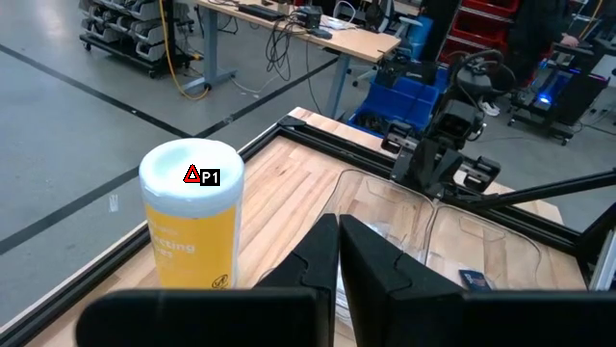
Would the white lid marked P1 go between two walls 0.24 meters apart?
Yes

